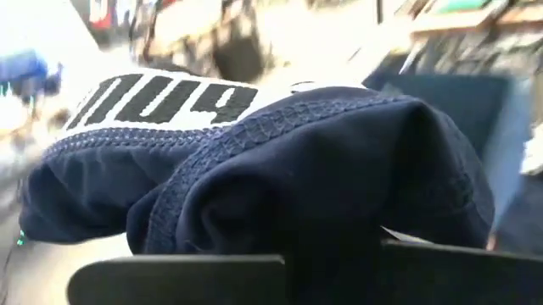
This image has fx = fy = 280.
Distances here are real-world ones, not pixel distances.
Now find how far the spot at column 283, row 69 is from the spot at column 498, row 29. ~273 centimeters
How far away from the viewer does the navy garment at column 280, row 170 sit? ~7 centimeters
Depth comparison between the spot at column 498, row 29 and the spot at column 501, row 159: which is farther? the spot at column 498, row 29
Find the distance between the spot at column 429, row 38 and the camera. ~149 centimeters
